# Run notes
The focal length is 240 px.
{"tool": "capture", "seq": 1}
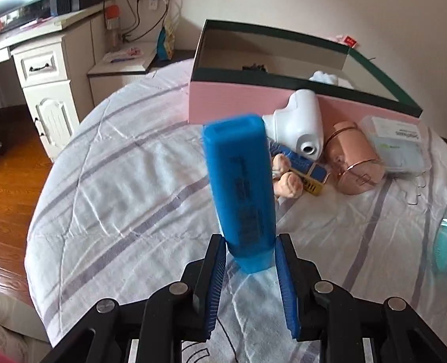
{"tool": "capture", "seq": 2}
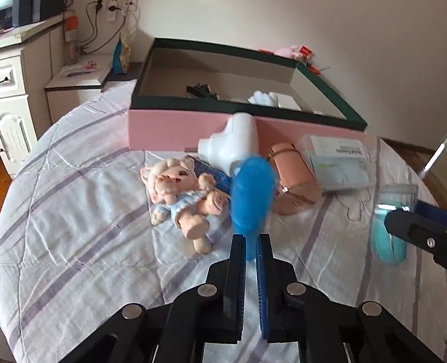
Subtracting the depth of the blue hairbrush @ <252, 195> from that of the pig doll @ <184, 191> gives 0.044m.
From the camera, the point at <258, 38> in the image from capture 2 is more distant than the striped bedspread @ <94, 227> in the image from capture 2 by 1.071m.
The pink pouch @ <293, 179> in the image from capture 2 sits 0.195m from the camera.
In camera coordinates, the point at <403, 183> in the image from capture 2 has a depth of 0.290m.
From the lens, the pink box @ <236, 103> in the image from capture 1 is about 0.221m away.
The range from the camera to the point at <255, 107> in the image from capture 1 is 0.223m.
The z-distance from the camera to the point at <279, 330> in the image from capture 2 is 0.063m.
